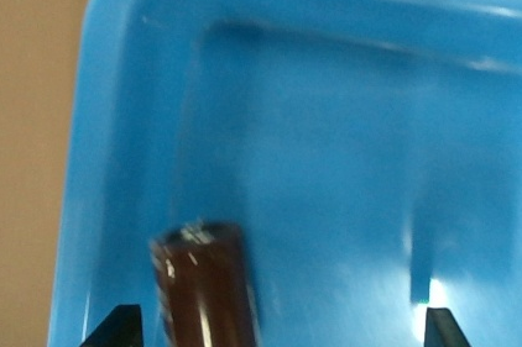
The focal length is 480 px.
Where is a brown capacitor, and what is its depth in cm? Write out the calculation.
Location: (205, 304)
Opposite edges: (161, 313), (251, 300)
Span in the image = sqrt((251 - 161)^2 + (313 - 300)^2) = 91 px
Physical span ≈ 3.0 cm
Distance from the camera = focal length * physical span / span in the image = 480 * 3.0 / 91 = 15.8 cm
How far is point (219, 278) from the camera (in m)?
0.154
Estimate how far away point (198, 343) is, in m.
0.153
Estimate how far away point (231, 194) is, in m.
0.170
